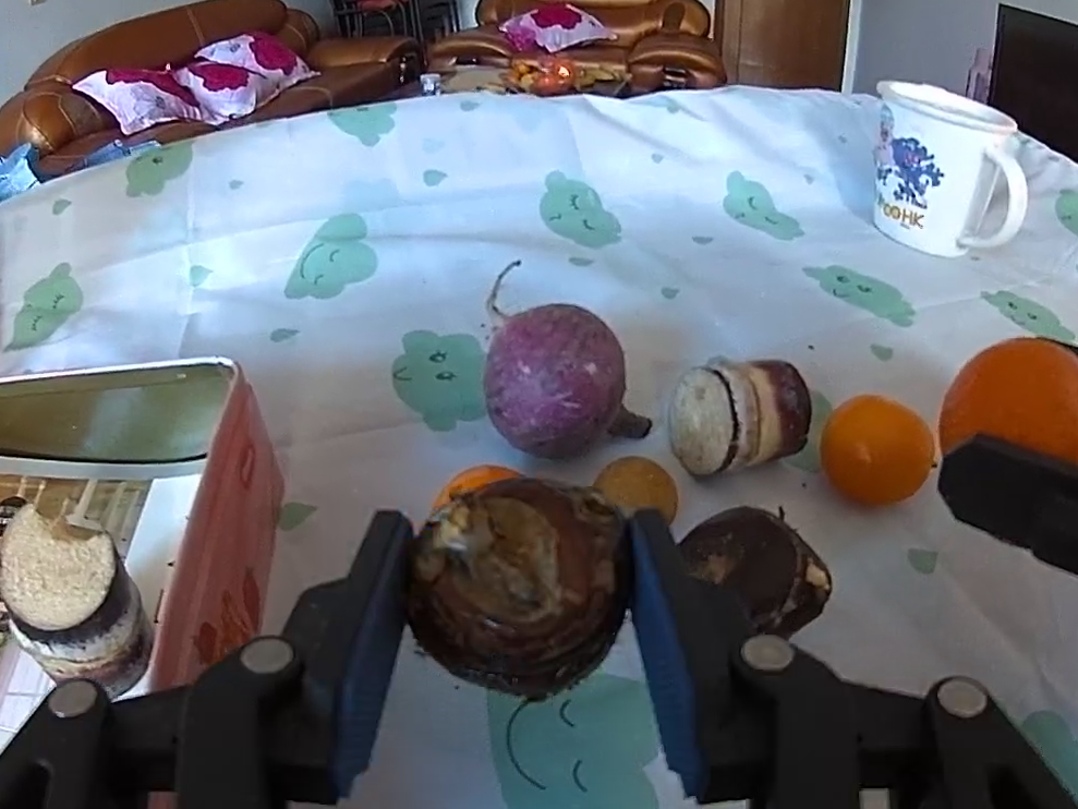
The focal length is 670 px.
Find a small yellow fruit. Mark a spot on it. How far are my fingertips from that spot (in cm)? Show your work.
Where the fingertips would meet: pixel (516, 533), depth ≈ 13.1 cm
Small yellow fruit: pixel (630, 482), depth ≈ 18.6 cm
Forward = object depth - fingertip depth = 18.6 - 13.1 = 5.5 cm
Right of the fingertips ≈ 3.2 cm
Down from the fingertips ≈ 0.0 cm
Straight-line distance = sqrt(forward^2 + right^2 + down^2) = sqrt(5.5^2 + 3.2^2 + 0.0^2) = 6.4 cm
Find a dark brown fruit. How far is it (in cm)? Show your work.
Location: (521, 580)
Edges: (411, 565), (626, 606)
Apparent size = sqrt((626 - 411)^2 + (606 - 565)^2) = 219 px
Actual size ≈ 3.5 cm
Depth = focal length * actual size / apparent size = 670 * 3.5 / 219 = 10.7 cm
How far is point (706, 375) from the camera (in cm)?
21.0
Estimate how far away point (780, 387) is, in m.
0.204
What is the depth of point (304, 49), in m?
3.203
